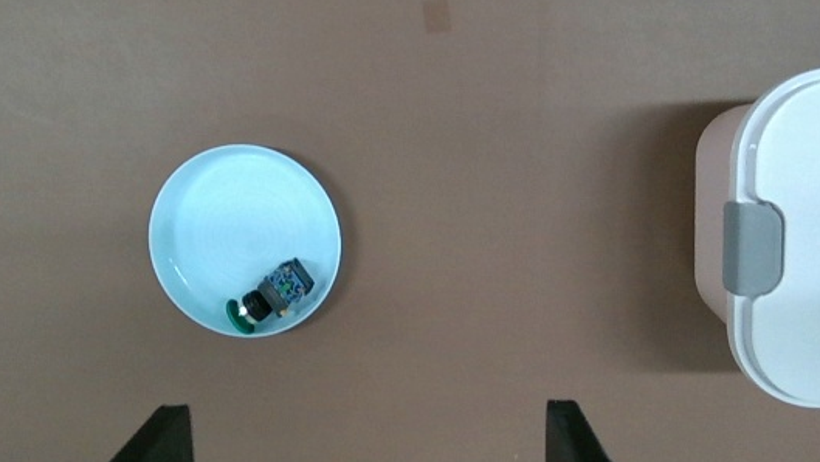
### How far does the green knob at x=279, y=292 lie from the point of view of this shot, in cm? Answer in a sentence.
Looking through the camera, the green knob at x=279, y=292 is about 55.7 cm away.

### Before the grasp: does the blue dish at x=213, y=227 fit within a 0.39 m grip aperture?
yes

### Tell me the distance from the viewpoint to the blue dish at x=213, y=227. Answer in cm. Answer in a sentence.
The camera sees the blue dish at x=213, y=227 at a depth of 58.3 cm.

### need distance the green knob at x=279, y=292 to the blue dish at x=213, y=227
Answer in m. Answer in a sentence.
The Euclidean distance from the green knob at x=279, y=292 to the blue dish at x=213, y=227 measures 0.095 m.

